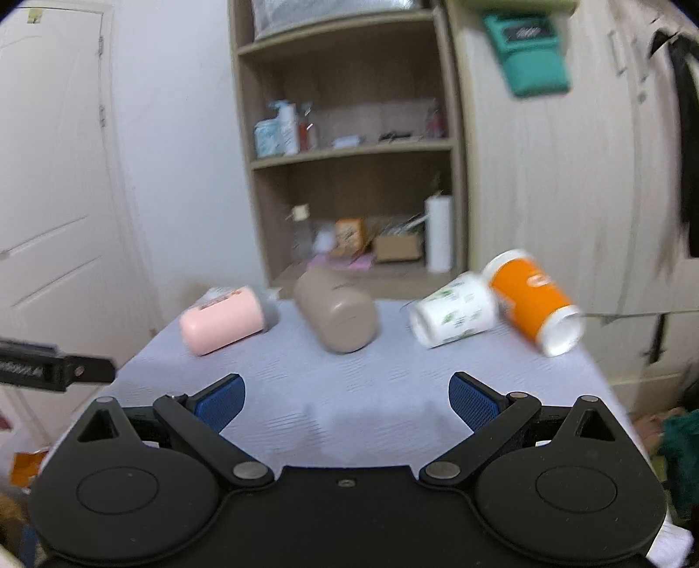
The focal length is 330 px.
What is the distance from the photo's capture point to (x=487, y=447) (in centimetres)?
6.1

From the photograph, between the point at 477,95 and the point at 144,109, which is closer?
the point at 477,95

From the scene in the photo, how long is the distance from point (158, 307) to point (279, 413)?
143.3 centimetres

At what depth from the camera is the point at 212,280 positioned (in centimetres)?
131.3

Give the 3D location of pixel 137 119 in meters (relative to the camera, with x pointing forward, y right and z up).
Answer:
(1.023, -0.900, 0.789)

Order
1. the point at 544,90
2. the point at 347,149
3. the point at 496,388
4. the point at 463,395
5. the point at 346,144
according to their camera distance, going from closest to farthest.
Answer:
the point at 463,395 < the point at 496,388 < the point at 544,90 < the point at 347,149 < the point at 346,144

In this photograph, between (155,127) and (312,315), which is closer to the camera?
(312,315)

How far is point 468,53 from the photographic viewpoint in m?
0.437

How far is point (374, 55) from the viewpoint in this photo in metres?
0.733

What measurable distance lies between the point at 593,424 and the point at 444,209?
0.703 metres

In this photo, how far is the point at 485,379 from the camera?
0.300 metres

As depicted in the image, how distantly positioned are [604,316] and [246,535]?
0.826m

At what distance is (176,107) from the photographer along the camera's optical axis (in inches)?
38.97

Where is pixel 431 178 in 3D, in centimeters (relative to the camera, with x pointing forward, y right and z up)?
(86.8, 24.5, 35.7)

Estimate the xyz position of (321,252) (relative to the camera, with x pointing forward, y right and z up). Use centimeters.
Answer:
(94.4, -7.3, 14.5)

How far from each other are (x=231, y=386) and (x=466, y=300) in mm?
286

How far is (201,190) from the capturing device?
113.7 centimetres

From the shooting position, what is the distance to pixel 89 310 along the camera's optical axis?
102.5 cm

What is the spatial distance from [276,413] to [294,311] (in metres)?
0.210

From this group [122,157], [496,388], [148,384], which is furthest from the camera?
[122,157]

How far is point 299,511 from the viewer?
0.045 meters

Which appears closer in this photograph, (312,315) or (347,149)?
(312,315)

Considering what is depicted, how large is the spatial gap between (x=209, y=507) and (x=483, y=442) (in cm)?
5.8
